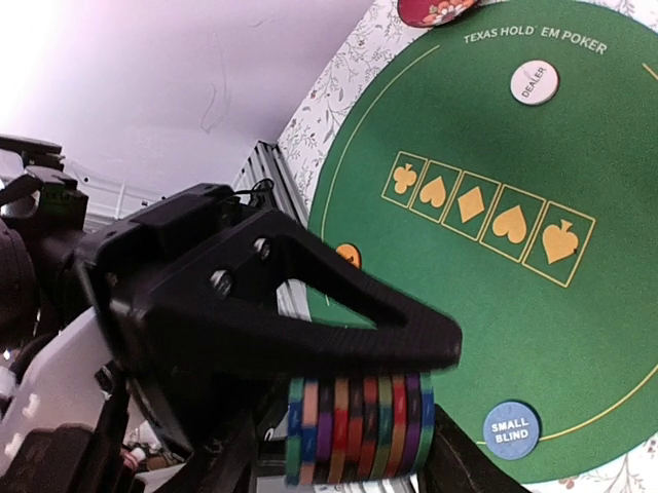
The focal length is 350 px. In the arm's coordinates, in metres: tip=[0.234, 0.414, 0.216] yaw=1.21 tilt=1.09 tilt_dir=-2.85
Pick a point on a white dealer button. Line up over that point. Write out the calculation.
White dealer button: pixel (535, 82)
Where the gripper would land: (542, 370)
Error right in the picture: about 0.054 m
Error up in the picture: about 0.235 m
Picture right, in the arm's axes = (cos(yaw), sin(yaw)) = (cos(1.21), sin(1.21)) = (0.353, 0.936)
Picture up, in the arm's axes = (-sin(yaw), cos(yaw)) = (-0.936, 0.353)
Move = error right * picture right + error up * picture up = 0.054 * (0.353, 0.936) + 0.235 * (-0.936, 0.353) = (-0.201, 0.133) m
Goal = tip + move = (0.234, 0.414) + (-0.201, 0.133) = (0.033, 0.547) m
Length of the move = sqrt((-0.201)^2 + 0.133^2) = 0.241 m
Already lined up (within 0.02 m)? 0.241 >= 0.02, so no
